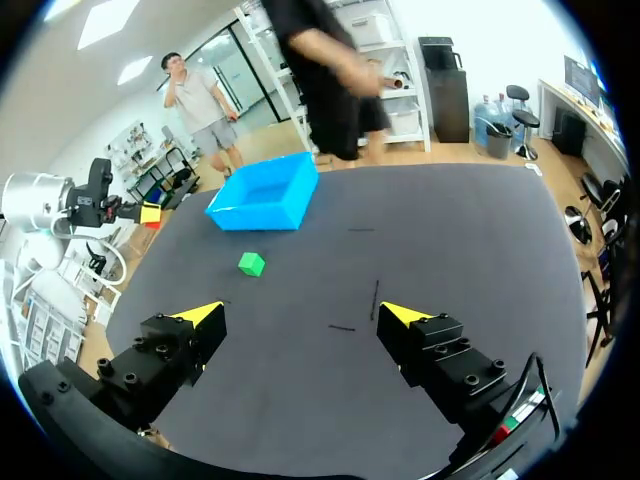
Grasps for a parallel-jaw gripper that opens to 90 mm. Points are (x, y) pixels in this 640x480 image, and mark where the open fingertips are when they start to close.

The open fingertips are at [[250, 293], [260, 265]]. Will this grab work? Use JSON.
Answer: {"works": false, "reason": "finger_hits_object"}

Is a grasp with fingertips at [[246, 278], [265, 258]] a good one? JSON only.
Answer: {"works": true}

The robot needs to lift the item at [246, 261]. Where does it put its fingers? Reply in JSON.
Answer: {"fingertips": [[250, 280], [260, 253]]}

